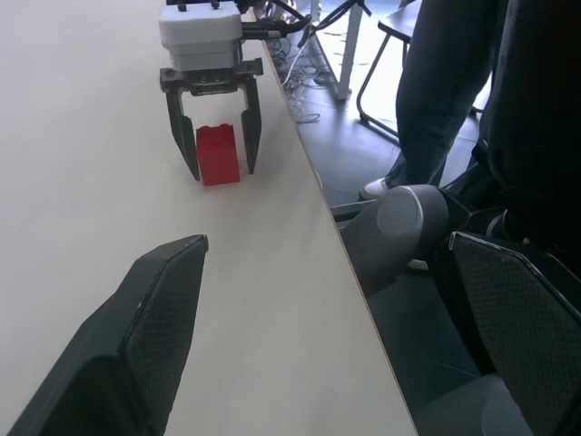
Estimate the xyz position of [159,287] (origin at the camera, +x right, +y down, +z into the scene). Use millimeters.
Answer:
(-25, 13, 68)

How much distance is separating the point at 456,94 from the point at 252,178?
2.379 feet

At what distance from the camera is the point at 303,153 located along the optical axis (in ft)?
1.017

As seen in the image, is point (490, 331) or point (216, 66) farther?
point (216, 66)

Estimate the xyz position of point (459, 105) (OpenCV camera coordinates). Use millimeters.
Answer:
(404, -272, 849)

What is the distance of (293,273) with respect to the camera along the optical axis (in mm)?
243

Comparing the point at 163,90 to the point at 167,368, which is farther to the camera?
the point at 163,90

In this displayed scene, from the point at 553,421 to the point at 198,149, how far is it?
26.4cm

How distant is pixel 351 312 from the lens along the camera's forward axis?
226 millimetres

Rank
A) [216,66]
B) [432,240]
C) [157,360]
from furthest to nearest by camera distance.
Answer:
1. [432,240]
2. [216,66]
3. [157,360]

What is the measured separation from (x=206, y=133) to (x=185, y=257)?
0.735 ft

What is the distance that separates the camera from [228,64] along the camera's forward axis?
24.3cm

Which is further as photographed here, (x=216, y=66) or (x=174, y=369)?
(x=216, y=66)

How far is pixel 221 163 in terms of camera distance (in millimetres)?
286

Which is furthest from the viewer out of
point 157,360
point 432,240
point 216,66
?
point 432,240

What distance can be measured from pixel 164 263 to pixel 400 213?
42.1 cm

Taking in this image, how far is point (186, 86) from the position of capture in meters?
0.256

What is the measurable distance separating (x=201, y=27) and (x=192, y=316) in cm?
19.8

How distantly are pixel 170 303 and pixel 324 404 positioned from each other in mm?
154

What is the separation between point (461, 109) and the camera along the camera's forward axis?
858 mm

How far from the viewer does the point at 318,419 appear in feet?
0.619

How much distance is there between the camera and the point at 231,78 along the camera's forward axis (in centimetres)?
25.4

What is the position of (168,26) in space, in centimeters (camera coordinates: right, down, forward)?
(-7.4, -11.7, 21.5)
